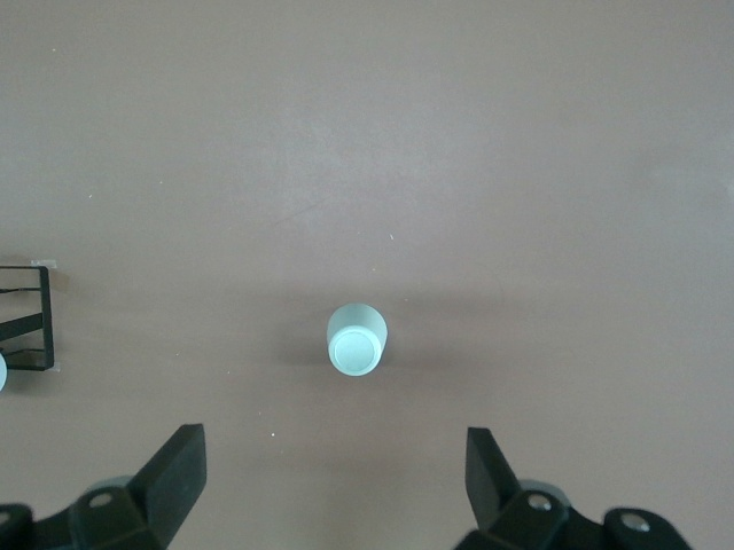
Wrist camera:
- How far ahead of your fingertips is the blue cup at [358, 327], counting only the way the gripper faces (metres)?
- 0.314 m
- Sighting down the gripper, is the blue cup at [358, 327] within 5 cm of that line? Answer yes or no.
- yes
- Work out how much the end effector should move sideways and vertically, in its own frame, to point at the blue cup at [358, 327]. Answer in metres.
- right 0.001 m, then down 0.031 m
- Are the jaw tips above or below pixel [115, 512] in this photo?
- above
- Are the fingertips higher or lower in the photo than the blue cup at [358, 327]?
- lower
